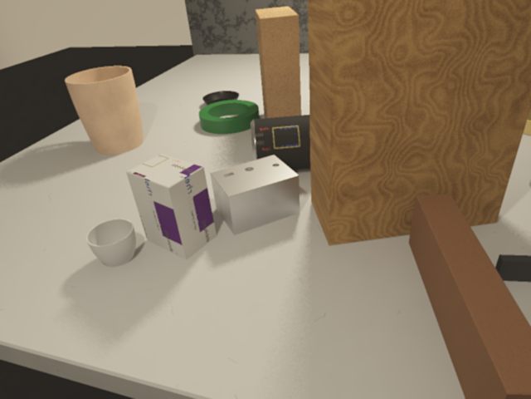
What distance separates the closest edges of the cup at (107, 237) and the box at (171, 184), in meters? 0.012 metres
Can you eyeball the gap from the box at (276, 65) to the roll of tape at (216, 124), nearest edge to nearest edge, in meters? 0.010 metres
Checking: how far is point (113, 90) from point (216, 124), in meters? 0.172 metres
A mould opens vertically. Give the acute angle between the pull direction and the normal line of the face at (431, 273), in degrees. 90°
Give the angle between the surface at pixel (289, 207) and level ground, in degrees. 90°
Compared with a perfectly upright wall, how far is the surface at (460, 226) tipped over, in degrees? 90°
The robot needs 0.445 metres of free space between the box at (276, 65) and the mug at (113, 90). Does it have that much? Nope
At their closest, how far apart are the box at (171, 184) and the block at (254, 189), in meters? 0.018 metres
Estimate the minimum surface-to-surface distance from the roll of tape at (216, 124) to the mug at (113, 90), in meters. 0.100 metres
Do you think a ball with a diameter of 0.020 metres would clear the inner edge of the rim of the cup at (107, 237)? Yep
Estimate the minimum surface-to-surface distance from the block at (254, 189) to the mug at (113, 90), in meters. 0.247 metres
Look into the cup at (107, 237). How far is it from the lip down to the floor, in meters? 0.030 metres
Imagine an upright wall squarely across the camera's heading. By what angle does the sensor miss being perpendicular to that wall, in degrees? 58°
